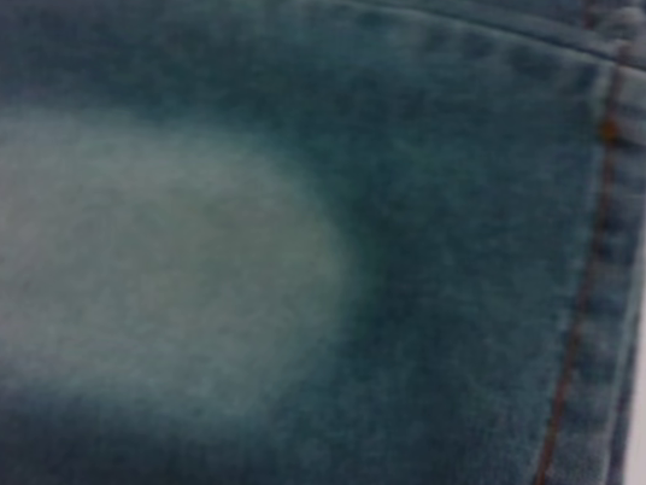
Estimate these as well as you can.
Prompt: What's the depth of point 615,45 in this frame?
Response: Estimated at 19.5 cm.

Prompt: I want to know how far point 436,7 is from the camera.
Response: I'd estimate 20.9 cm.

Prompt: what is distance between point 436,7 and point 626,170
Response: That's roughly 7.0 cm.

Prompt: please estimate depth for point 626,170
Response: I'd say 20.6 cm.

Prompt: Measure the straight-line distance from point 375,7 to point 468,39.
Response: 2.8 cm or so.

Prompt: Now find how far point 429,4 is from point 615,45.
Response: Somewhere around 5.2 cm.

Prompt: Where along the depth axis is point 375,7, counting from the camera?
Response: Close to 21.1 cm.

